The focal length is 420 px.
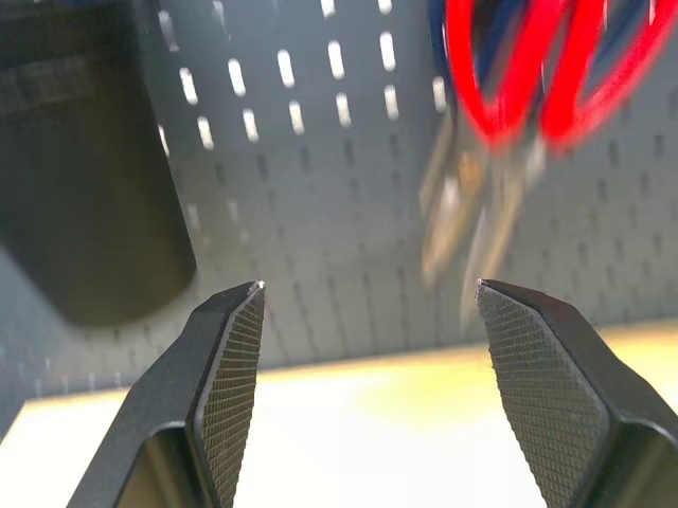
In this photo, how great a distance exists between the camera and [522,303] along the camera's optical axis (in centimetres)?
8.3

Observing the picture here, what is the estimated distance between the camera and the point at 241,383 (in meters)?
0.080

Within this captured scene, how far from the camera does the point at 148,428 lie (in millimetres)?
58

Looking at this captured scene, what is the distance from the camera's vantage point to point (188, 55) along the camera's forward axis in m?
0.179

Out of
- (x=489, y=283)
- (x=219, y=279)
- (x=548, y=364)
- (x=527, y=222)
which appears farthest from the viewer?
(x=219, y=279)

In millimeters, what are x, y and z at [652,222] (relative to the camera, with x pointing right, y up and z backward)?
(179, 19, -235)

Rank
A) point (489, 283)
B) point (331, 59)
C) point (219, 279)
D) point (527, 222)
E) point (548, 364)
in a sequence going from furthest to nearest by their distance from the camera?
point (219, 279) > point (527, 222) > point (331, 59) > point (489, 283) > point (548, 364)

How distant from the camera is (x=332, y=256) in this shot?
0.839ft

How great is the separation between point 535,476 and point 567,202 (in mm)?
187

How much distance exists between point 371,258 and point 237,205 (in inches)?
3.34

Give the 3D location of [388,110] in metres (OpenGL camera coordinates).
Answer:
(0.023, 0.068, -0.194)

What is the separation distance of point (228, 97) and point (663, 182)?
22.7 cm

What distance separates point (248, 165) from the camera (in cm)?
21.4

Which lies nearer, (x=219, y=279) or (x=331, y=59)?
(x=331, y=59)

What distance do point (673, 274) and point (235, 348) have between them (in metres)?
0.297

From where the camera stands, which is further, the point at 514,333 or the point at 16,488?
the point at 16,488

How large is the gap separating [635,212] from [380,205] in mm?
142

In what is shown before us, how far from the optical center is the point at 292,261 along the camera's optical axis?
260 mm

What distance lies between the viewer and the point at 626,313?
285 millimetres

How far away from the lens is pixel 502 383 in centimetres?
9.3

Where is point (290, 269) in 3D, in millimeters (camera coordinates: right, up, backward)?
(-30, -9, -264)

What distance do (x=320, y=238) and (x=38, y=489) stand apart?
10.43 inches
